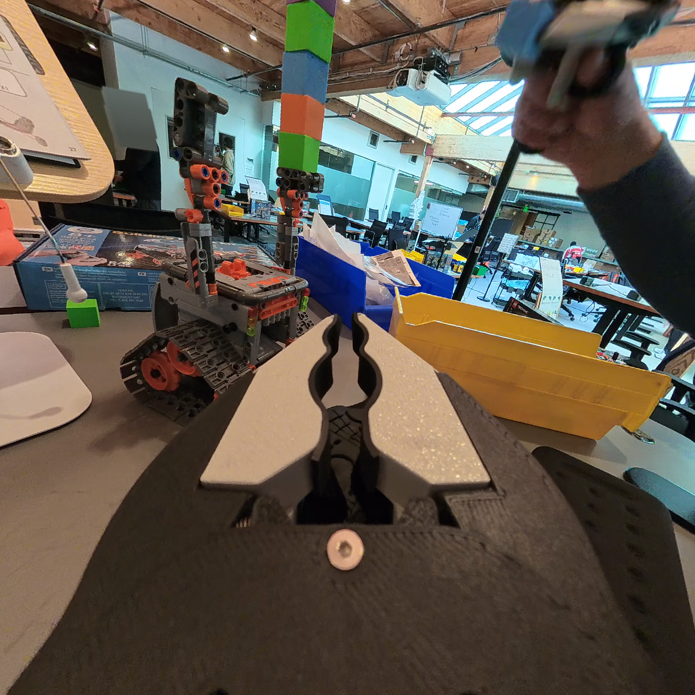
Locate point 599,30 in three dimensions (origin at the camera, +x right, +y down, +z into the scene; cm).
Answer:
(17.8, -22.3, 20.6)

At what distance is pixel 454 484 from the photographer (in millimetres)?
63

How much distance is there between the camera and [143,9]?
468.3cm

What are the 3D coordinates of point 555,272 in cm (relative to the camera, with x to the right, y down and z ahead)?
(137.5, -49.4, 192.5)

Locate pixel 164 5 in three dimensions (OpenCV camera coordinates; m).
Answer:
(-2.569, -4.806, 4.094)

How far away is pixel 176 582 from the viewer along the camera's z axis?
4.5cm

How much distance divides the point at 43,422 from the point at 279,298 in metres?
0.19

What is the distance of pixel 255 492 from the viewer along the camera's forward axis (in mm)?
62

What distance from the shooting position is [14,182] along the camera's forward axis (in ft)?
0.56

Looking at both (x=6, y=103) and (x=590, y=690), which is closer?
(x=590, y=690)

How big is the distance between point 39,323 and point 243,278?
0.881ft

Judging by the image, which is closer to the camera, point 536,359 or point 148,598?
point 148,598

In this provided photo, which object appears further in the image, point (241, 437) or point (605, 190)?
point (605, 190)

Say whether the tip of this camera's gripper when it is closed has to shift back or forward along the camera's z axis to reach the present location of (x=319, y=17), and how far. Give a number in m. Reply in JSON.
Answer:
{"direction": "forward", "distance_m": 0.054}

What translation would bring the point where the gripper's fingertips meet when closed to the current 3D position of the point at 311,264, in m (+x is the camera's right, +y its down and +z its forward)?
(-0.069, -0.144, 0.407)

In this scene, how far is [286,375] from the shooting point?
94 millimetres

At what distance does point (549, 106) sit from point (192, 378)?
0.41m

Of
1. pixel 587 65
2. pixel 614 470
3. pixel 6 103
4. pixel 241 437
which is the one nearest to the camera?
pixel 241 437

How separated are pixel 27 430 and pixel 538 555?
0.989ft

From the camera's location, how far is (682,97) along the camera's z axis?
403.4cm

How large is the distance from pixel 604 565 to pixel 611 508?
6.4 cm

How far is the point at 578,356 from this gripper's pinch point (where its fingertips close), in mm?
270

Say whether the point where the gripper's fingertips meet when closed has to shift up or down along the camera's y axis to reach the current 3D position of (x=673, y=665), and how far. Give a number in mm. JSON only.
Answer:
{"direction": "down", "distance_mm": 171}

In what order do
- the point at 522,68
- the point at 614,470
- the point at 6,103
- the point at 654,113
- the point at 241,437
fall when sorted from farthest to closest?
the point at 654,113 → the point at 614,470 → the point at 522,68 → the point at 6,103 → the point at 241,437

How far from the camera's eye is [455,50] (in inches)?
150.84

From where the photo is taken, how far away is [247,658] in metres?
0.04
